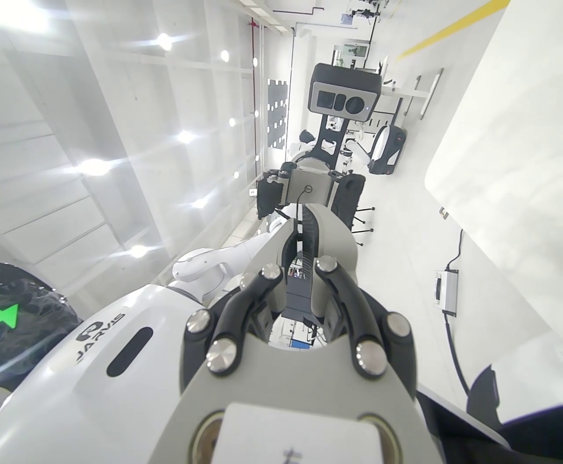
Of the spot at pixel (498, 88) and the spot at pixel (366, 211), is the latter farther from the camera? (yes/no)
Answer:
Yes.
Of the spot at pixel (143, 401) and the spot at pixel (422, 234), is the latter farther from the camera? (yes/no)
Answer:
Yes.
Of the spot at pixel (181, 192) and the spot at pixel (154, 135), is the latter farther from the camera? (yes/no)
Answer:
No.
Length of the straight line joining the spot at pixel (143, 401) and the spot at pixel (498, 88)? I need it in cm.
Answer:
78 centimetres.
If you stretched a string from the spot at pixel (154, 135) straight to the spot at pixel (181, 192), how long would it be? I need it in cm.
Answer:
155 centimetres.
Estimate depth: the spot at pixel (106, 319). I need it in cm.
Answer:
33 centimetres.
